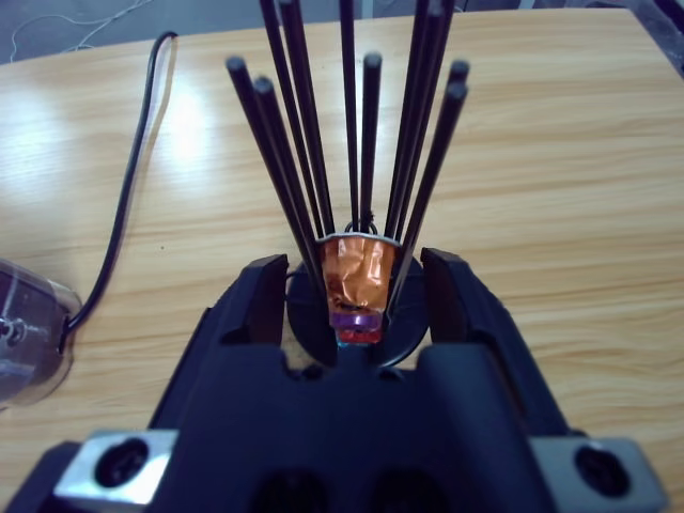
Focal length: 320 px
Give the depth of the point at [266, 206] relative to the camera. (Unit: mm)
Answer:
About 285 mm
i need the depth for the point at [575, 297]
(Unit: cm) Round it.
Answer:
About 25 cm
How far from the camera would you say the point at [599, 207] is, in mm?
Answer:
About 279 mm
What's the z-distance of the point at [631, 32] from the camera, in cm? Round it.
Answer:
About 37 cm
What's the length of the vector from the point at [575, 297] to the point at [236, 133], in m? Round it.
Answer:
About 0.34 m
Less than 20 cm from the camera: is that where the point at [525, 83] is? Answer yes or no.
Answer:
No
